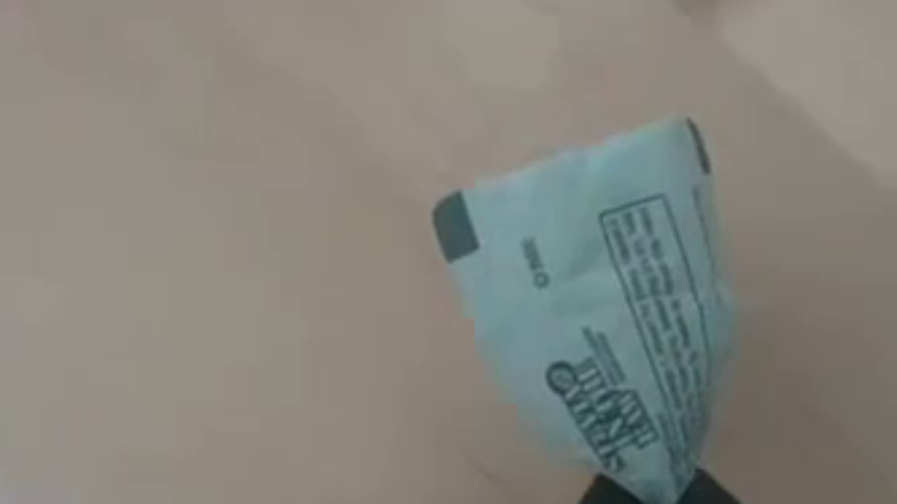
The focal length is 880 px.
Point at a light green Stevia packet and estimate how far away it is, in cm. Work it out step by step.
Position in the image: (580, 235)
Opposite edges: (497, 378), (727, 294)
Apparent size = sqrt((727 - 497)**2 + (378 - 294)**2) = 245 px
Real size ~ 2.6 cm
Depth = focal length * real size / apparent size = 880 * 2.6 / 245 = 9.3 cm
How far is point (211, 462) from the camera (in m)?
0.150
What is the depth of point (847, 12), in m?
0.127
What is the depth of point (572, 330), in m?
0.091
